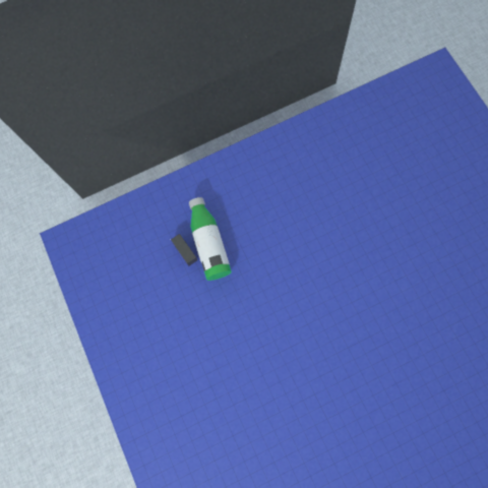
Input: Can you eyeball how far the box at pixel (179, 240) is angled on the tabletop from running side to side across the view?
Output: 55 deg.
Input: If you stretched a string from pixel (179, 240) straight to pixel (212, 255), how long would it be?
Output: 0.081 meters.
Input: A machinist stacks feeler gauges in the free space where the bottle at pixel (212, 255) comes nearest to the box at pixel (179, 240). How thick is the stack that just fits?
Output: 0.007 meters.
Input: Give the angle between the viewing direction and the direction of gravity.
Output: 15 deg.
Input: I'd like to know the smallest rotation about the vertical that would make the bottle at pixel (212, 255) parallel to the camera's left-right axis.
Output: 72 deg.
